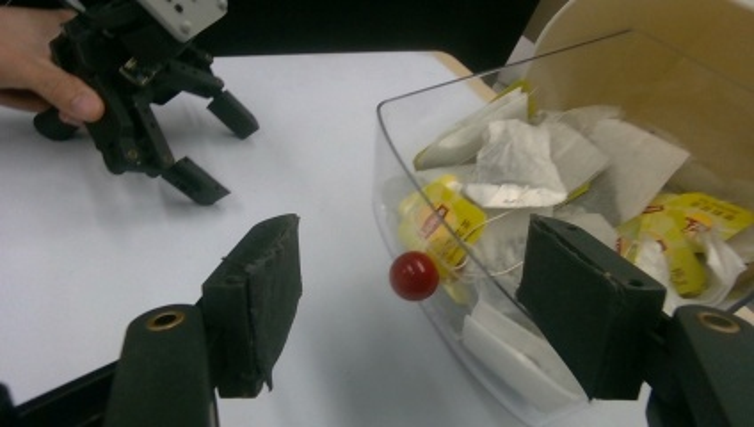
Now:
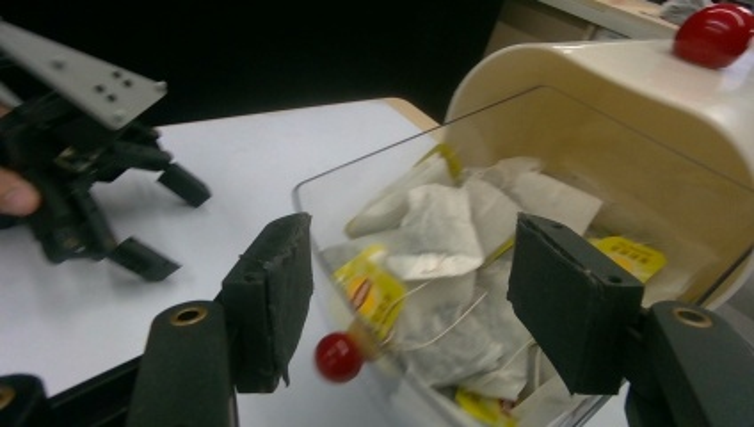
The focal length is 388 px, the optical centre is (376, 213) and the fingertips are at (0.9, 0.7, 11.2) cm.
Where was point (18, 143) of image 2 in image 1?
[85, 48]
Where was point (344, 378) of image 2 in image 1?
[418, 295]
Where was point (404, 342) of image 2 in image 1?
[477, 270]
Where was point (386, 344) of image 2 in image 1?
[460, 269]
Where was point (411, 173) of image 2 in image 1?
[489, 107]
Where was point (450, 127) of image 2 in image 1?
[533, 63]
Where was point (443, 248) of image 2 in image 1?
[526, 180]
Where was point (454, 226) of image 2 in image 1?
[535, 161]
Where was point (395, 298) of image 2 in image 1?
[474, 224]
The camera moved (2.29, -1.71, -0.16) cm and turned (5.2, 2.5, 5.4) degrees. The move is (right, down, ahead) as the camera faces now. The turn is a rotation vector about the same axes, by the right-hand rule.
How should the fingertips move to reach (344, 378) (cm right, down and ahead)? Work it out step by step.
Match in image 1: (418, 295)
Lens distortion: small
With the camera's turn undone = (418, 295) rotated by (-5.2, -2.5, -5.4) degrees = (411, 328)
Parallax in x = 411 - 344 = 67 px
Pixels from centre = 411 - 376 = 35 px
Depth = (focal length · move right - pixels from centre · move ahead) / parallax = (388 · 2.29 - 35 · (-0.16)) / 67 = (888.52 - (-5.6)) / 67 = 894.12 / 67 = 13.3 cm
Right of the camera = (x - centre x) · depth / focal length = (344 - 376) · 13.3 / 388 = -1.1 cm
Down from the camera = (y - centre y) · depth / focal length = (378 - 213) · 13.3 / 388 = 5.7 cm
Offset = (right, down, depth) - fingertips = (-1.1, 5.7, 13.3) - (0.9, 0.7, 11.2) = (-2.0, 5.0, 2.1) cm
Would closing now pinch that exact spot? no
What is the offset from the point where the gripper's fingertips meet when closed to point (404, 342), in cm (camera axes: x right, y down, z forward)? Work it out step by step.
Match in image 1: (477, 270)
Lens distortion: small
With the camera's turn undone = (477, 270) rotated by (-5.2, -2.5, -5.4) degrees = (467, 297)
Parallax in x = 467 - 404 = 63 px
Pixels from centre = 467 - 376 = 91 px
Depth = (focal length · move right - pixels from centre · move ahead) / parallax = (388 · 2.29 - 91 · (-0.16)) / 63 = (888.52 - (-14.56)) / 63 = 903.08 / 63 = 14.3 cm
Right of the camera = (x - centre x) · depth / focal length = (404 - 376) · 14.3 / 388 = 1.0 cm
Down from the camera = (y - centre y) · depth / focal length = (342 - 213) · 14.3 / 388 = 4.8 cm
Offset = (right, down, depth) - fingertips = (1.0, 4.8, 14.3) - (0.9, 0.7, 11.2) = (0.1, 4.1, 3.1) cm
Would closing now pinch that exact spot? no
